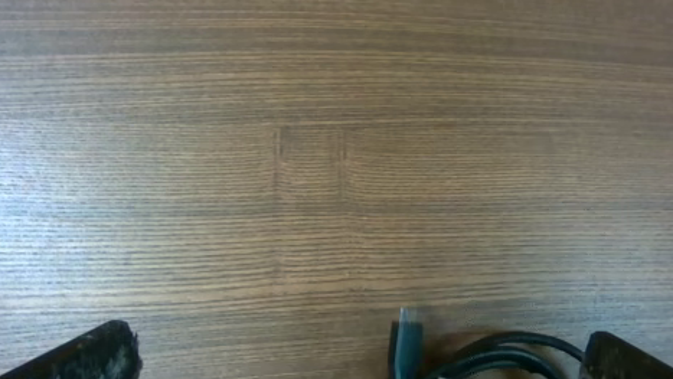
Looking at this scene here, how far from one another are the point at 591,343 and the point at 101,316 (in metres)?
0.226

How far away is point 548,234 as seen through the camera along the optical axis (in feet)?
0.904

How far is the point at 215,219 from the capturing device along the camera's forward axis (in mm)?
254

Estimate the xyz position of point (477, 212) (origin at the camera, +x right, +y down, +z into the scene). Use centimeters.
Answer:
(8.4, 1.4, 27.2)

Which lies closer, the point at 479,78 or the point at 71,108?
the point at 71,108

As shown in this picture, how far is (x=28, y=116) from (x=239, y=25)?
0.398 ft

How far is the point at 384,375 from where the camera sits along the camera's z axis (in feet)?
0.822

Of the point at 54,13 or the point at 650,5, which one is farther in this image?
the point at 650,5

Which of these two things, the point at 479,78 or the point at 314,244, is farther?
the point at 479,78

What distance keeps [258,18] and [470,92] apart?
135mm

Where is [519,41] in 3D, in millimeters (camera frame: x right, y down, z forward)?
(119, -97, 296)

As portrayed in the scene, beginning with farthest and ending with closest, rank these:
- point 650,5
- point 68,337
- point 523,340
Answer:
1. point 650,5
2. point 523,340
3. point 68,337

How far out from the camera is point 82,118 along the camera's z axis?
0.254 metres

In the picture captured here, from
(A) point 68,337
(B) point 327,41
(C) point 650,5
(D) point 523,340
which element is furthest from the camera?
(C) point 650,5

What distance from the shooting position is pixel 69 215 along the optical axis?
0.805 ft

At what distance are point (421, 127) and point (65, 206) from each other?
19.7 centimetres

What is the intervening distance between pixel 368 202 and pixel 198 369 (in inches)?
4.87

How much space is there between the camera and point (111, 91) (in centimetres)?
25.8

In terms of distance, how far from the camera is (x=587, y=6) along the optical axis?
1.007ft

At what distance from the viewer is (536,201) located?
0.278 meters

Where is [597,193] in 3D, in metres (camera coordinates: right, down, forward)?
(0.165, 0.003, 0.284)

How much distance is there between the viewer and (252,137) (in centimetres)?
26.4

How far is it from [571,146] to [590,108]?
31 millimetres
